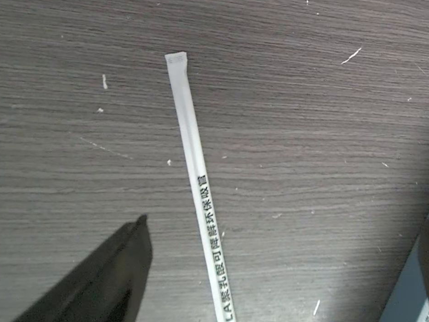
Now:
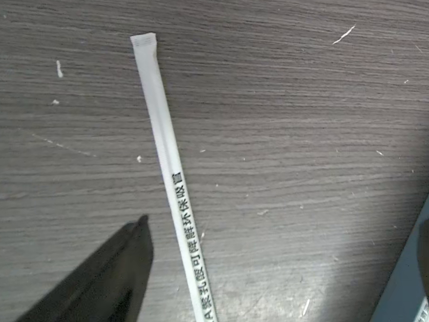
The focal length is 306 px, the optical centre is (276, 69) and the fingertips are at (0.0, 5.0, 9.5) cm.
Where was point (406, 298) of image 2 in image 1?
[409, 303]
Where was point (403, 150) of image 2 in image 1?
[407, 163]
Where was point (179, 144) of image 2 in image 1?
[204, 150]
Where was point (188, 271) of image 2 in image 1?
[210, 267]
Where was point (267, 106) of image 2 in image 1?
[282, 118]
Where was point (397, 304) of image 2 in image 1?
[402, 308]
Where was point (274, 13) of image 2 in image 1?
[289, 36]
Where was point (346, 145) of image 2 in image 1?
[354, 156]
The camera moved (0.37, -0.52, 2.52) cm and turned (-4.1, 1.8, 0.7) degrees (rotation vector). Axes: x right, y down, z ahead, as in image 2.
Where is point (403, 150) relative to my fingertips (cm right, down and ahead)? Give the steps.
Same point in image 1: (407, 163)
Lens distortion: small, but non-square pixels can throw off triangulation
Estimated depth ≈ 22.9 cm
Right of the camera ≈ 9.5 cm
Down from the camera ≈ 5.6 cm
Offset = (right, down, depth) - fingertips = (9.5, 5.6, 22.9) - (0.0, 5.0, 9.5) = (9.5, 0.6, 13.4) cm
Between the fingers? no
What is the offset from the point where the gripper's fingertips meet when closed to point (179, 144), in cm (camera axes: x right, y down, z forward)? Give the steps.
Same point in image 1: (204, 150)
Lens distortion: small
Without the rotation = (204, 150) rotated by (4.1, -1.8, -0.7) degrees = (196, 128)
Parallax in x = 196 - 179 = 17 px
Pixels from centre = 196 - 276 = -80 px
Depth = (focal length × move right - pixels from centre × move ahead) / parallax = (306 × 0.37 - (-80) × 2.52) / 17 = (113.22 - (-201.6)) / 17 = 314.82 / 17 = 18.5 cm
Right of the camera ≈ -5.9 cm
Down from the camera ≈ 4.3 cm
Offset = (right, down, depth) - fingertips = (-5.9, 4.3, 18.5) - (0.0, 5.0, 9.5) = (-5.9, -0.7, 9.0) cm
Between the fingers? no
